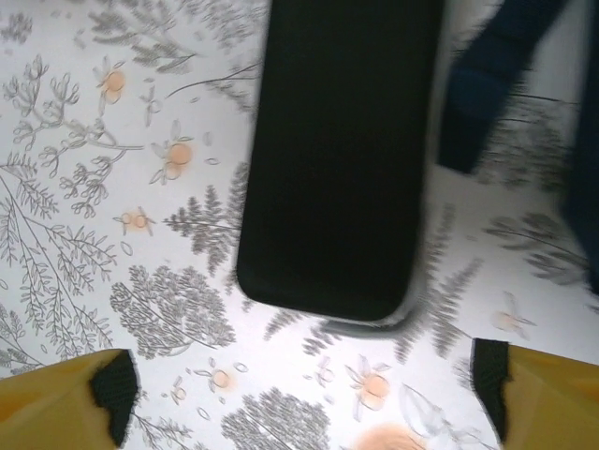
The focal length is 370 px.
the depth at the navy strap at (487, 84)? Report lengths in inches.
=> approx. 6 in
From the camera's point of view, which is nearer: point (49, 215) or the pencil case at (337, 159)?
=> the pencil case at (337, 159)
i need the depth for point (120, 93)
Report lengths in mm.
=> approx. 203 mm
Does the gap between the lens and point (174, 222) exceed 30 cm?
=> no
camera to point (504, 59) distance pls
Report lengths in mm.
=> approx. 155 mm
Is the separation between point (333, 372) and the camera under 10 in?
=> yes
